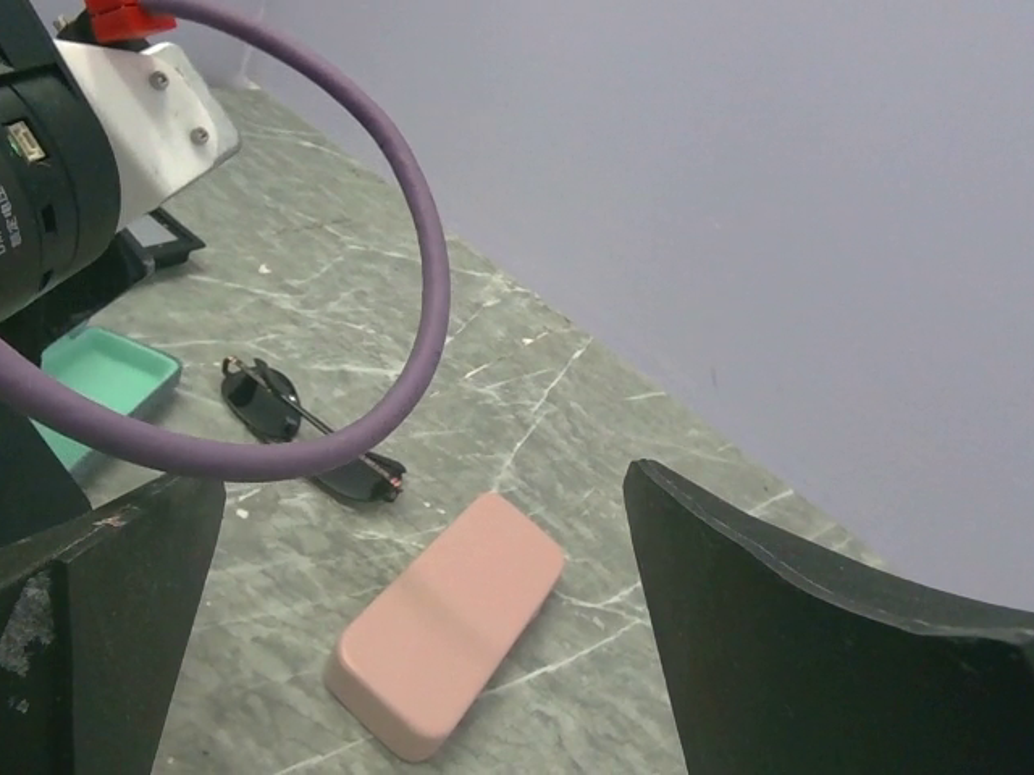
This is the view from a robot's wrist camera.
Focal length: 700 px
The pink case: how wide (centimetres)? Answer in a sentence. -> The real-world width of the pink case is close to 6.6 centimetres.
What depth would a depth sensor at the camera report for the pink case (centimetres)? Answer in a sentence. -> Relative to the camera, the pink case sits at a depth of 34.7 centimetres.
